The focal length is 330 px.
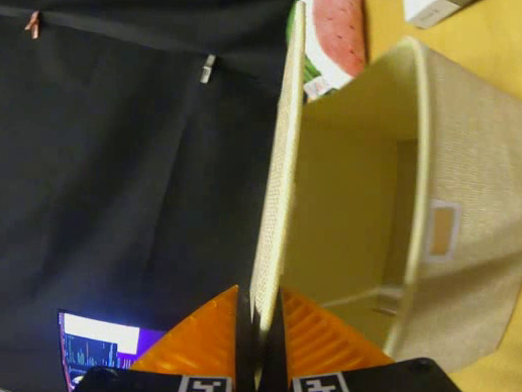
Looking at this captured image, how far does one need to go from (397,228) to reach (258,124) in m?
0.838

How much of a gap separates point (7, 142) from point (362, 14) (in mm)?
1192

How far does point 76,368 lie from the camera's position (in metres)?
0.796

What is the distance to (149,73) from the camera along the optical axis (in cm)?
104.9

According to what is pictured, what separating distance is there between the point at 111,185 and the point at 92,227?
0.588ft

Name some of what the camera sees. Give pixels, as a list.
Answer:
- box lid [279,169]

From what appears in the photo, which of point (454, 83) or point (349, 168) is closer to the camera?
point (454, 83)

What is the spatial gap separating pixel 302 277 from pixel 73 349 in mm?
891

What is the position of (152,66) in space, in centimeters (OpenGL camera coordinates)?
(-39.0, 52.0, -105.0)

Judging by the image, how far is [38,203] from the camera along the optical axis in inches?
37.51

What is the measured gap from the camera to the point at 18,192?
0.930 metres

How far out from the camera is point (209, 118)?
1105 mm

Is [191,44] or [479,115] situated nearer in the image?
[479,115]

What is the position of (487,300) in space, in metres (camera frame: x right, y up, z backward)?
(0.156, -0.091, -0.181)

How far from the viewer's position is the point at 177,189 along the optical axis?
1.088m

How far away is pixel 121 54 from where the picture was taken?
102.1 cm

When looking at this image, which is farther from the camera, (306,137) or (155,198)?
(155,198)

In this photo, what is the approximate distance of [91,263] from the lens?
3.280 ft
